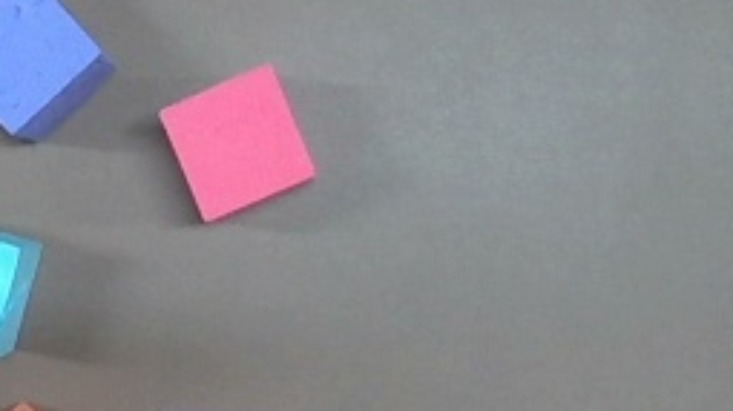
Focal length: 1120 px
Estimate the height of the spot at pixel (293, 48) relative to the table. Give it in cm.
0.0
